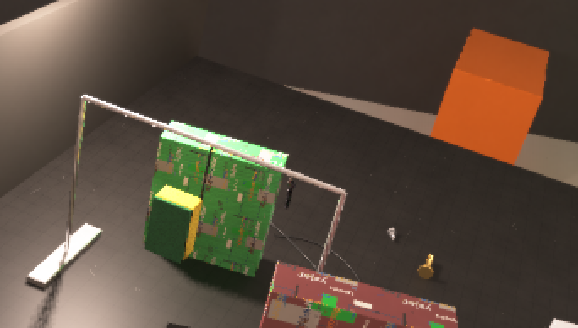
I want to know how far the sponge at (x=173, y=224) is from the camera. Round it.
4 feet

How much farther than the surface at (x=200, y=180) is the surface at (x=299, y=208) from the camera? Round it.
1 foot

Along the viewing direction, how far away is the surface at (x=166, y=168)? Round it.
4 feet

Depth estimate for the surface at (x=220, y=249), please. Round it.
4 feet

